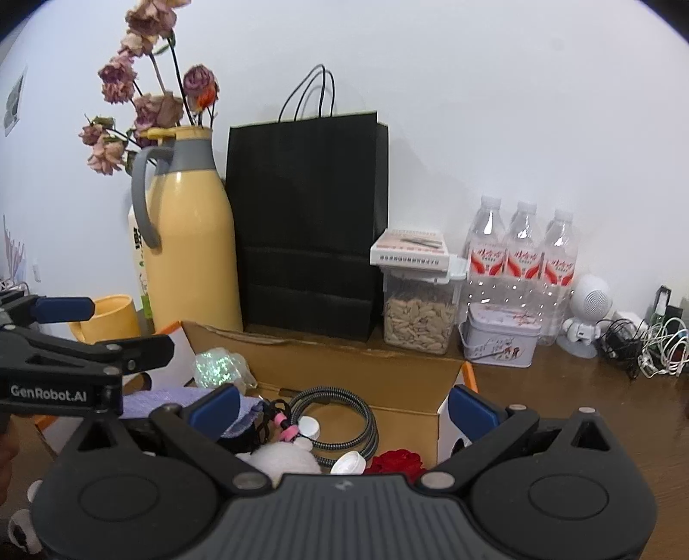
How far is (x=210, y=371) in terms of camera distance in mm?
290

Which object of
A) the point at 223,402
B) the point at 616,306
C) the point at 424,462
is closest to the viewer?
the point at 223,402

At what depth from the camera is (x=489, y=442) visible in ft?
0.226

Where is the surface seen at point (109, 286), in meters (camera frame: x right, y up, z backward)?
(-0.737, 0.078, -0.801)

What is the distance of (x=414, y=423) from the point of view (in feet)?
0.999

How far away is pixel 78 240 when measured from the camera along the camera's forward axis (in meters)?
0.789

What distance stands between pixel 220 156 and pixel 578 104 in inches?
26.80

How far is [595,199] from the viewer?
39.8 cm

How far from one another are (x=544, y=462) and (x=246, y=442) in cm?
21.2

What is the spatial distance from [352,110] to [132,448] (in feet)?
1.827

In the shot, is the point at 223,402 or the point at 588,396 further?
the point at 588,396

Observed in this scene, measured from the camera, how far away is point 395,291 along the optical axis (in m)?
0.431

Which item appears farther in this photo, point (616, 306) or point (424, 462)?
point (616, 306)

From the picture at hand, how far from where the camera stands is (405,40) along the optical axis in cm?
39.1

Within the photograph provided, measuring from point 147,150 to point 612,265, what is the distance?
73.3cm

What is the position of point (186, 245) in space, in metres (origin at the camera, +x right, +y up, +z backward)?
(-0.198, 0.082, -0.357)

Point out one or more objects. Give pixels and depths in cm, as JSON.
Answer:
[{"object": "open cardboard box", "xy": [366, 366], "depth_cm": 31.1}]

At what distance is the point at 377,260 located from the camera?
385 mm
